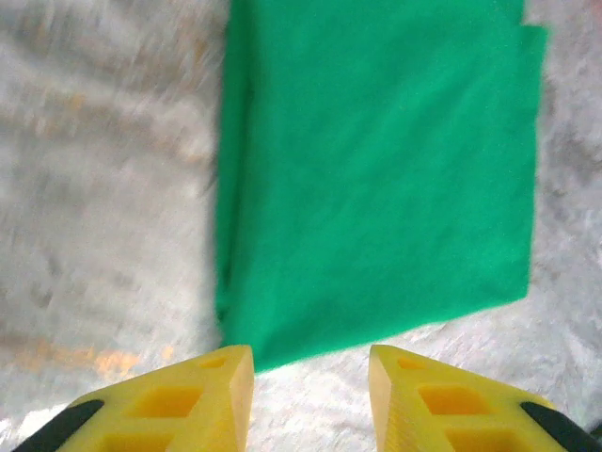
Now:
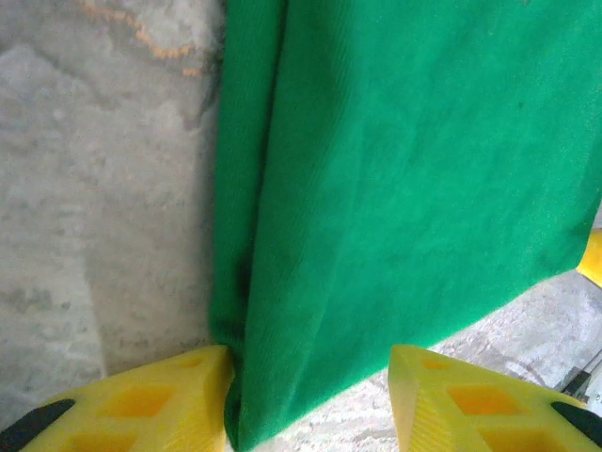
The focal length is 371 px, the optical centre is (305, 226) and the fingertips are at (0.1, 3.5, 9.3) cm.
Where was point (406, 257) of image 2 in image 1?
[347, 272]
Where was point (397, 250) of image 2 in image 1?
[337, 267]
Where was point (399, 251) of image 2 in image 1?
[338, 268]
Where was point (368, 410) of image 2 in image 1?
[343, 402]
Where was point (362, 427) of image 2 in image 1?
[340, 418]
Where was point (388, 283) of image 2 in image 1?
[334, 289]
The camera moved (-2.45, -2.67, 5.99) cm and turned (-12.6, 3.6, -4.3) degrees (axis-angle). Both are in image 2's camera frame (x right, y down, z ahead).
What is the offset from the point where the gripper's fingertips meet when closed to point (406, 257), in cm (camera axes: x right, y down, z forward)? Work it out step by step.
Match in image 1: (347, 272)
Lens distortion: small
Without the rotation = (347, 272) rotated by (12.6, -3.6, 4.3) degrees = (323, 192)
Shift in x = 323 − 406 = -83 px
Pixels from centre = 323 − 305 = 18 px
Depth = (focal length × move right − pixels from centre × move ahead) / shift = (371 × (-2.45) − 18 × 5.99) / (-83) = (-908.95 − 107.82) / (-83) = -1016.77 / (-83) = 12.3 cm
Right of the camera = (x − centre x) × depth / focal length = (406 − 305) × 12.3 / 371 = 3.3 cm
Down from the camera = (y − centre y) × depth / focal length = (257 − 226) × 12.3 / 371 = 1.0 cm
Offset = (right, down, depth) − fingertips = (3.3, 1.0, 12.3) − (0.1, 3.5, 9.3) = (3.2, -2.5, 3.0) cm
Is that point where the fingertips would close? no
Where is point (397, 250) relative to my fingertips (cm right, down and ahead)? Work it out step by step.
Match in image 1: (337, 267)
Lens distortion: small
Without the rotation = (337, 267) rotated by (12.6, -3.6, 4.3) degrees = (313, 187)
Shift in x = 313 − 397 = -84 px
Pixels from centre = 313 − 305 = 8 px
Depth = (focal length × move right − pixels from centre × move ahead) / shift = (371 × (-2.45) − 8 × 5.99) / (-84) = (-908.95 − 47.92) / (-84) = -956.87 / (-84) = 11.4 cm
Right of the camera = (x − centre x) × depth / focal length = (397 − 305) × 11.4 / 371 = 2.8 cm
Down from the camera = (y − centre y) × depth / focal length = (250 − 226) × 11.4 / 371 = 0.7 cm
Offset = (right, down, depth) − fingertips = (2.8, 0.7, 11.4) − (0.1, 3.5, 9.3) = (2.7, -2.8, 2.1) cm
Is that point where the fingertips would close? no
